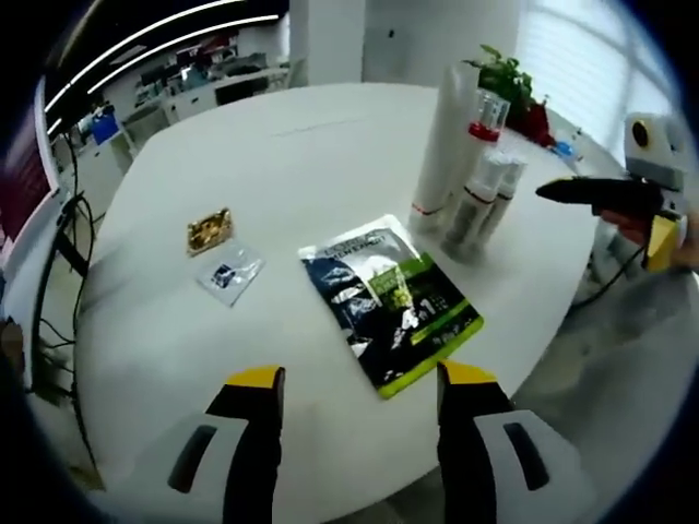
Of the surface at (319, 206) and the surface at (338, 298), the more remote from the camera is the surface at (319, 206).
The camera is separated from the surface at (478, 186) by 17.2 cm.
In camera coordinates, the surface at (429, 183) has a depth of 20.9 cm.
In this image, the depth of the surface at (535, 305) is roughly 20.8 cm.
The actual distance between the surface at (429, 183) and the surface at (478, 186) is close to 5.2 cm.
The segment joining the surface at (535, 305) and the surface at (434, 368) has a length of 15.6 cm.
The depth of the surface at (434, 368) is 17.0 cm.
